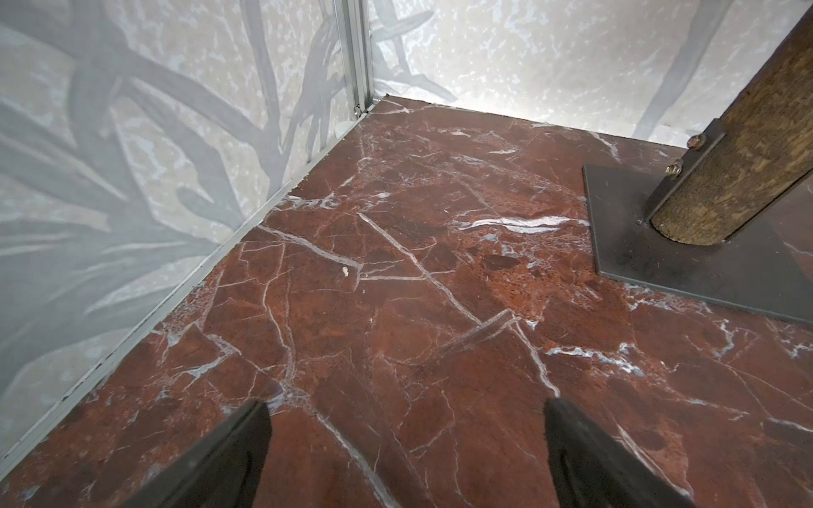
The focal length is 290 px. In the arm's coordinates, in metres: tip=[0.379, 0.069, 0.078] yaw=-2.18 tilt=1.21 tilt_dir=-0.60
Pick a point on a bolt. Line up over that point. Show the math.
Bolt: at (695, 142)
Where the gripper would land: (406, 456)
Error right in the image ≈ 0.204 m
Error up in the image ≈ 0.162 m
Image right, in the arm's axes = (cos(yaw), sin(yaw)) = (cos(-2.18), sin(-2.18)) = (-0.572, -0.820)
Image up, in the arm's axes = (-sin(yaw), cos(yaw)) = (0.820, -0.572)
Move = error right × image right + error up × image up = 0.204 × (-0.572, -0.820) + 0.162 × (0.820, -0.572) = (0.016, -0.260) m
New position = tip + move = (0.379, 0.069) + (0.016, -0.260) = (0.395, -0.191) m
Distance to move = √(0.016² + (-0.260)²) = 0.260 m
Lined up already (within 0.02 m)? 0.260 ≥ 0.02, so no
